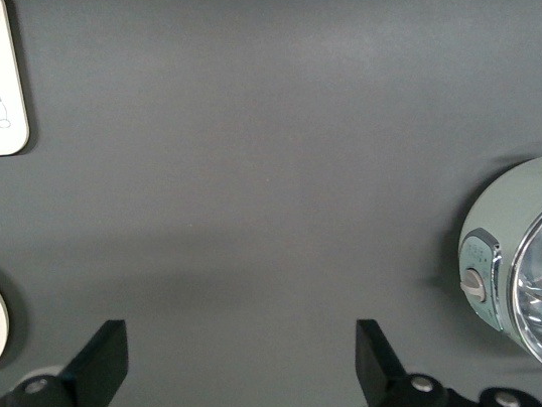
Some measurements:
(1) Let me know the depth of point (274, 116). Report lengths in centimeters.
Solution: 51.5 cm.
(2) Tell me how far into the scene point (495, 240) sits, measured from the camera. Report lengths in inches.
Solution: 17.3 in.
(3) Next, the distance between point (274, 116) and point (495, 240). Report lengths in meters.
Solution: 0.300 m.
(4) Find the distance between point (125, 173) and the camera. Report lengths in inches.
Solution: 21.0 in.
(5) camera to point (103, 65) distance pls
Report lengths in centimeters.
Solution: 50.2 cm.
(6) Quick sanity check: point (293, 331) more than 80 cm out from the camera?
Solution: No.
